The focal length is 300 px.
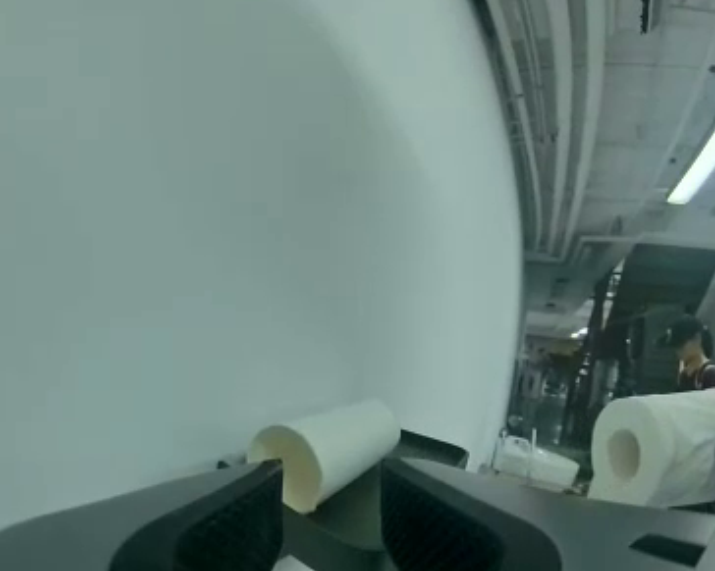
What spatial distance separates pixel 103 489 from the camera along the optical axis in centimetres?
8.9

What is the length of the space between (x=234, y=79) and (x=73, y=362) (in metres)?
0.180

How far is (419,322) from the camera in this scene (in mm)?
427

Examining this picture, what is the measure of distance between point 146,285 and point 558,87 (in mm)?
2082

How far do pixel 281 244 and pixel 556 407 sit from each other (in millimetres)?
5308

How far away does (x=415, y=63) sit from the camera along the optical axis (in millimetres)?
425

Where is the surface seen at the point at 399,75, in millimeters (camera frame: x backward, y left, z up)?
(-370, -60, 288)

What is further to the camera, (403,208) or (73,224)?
(403,208)

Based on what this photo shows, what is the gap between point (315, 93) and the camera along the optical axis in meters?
0.226

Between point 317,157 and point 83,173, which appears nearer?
point 83,173

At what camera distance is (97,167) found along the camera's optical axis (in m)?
0.100

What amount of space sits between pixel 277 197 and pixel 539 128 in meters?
2.315

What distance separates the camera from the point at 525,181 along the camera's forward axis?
93.46 inches

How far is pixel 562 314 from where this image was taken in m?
4.913

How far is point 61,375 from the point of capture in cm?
8.4

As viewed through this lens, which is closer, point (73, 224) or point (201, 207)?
point (73, 224)

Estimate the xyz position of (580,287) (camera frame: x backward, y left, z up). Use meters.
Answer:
(-4.700, -3.971, 0.063)

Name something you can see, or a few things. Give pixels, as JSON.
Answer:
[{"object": "old roll", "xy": [325, 450]}]
